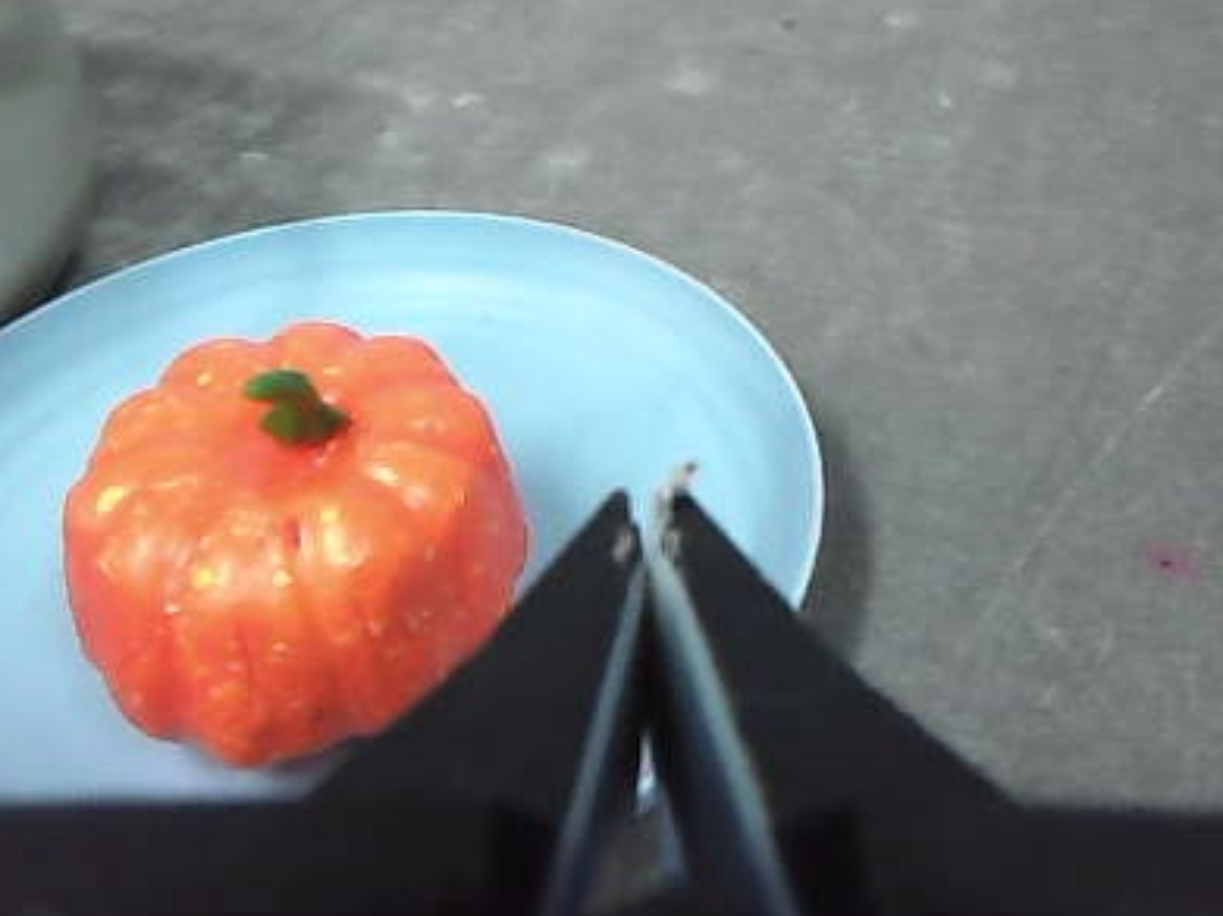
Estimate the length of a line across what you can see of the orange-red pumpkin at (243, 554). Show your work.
Physical size ≈ 7.5 cm
Opposite edges: (77, 625), (499, 447)
Size in the image = √((499 - 77)² + (625 - 447)²) = 458 px
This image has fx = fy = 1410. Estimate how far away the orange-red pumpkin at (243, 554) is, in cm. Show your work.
Depth = focal length · physical size / size in the image = 1410 · 7.5 / 458 = 23.1 cm
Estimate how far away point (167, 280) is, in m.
0.348
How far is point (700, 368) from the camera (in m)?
0.321
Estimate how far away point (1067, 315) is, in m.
0.356
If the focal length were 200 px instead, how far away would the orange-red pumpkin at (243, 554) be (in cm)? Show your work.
Depth = focal length · physical size / size in the image = 200 · 7.5 / 458 = 3.3 cm
